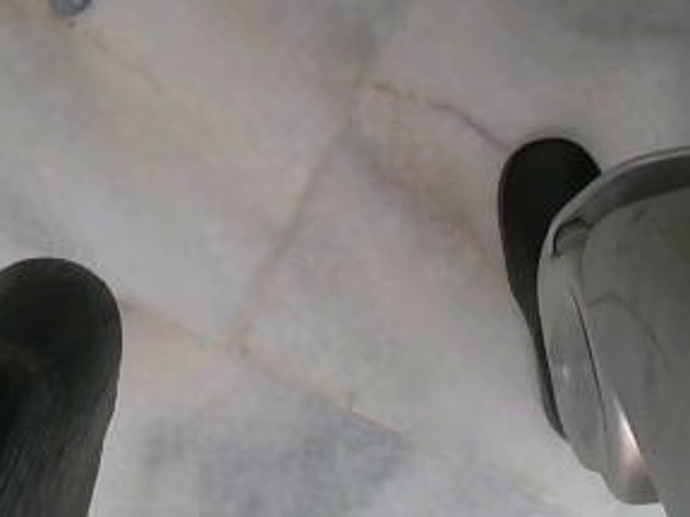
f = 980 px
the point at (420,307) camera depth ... 60.4 centimeters
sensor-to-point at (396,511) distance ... 62.2 centimeters
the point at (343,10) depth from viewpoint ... 58.8 centimeters
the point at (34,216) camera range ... 62.7 centimeters
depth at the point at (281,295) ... 61.4 centimeters
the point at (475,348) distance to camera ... 60.3 centimeters
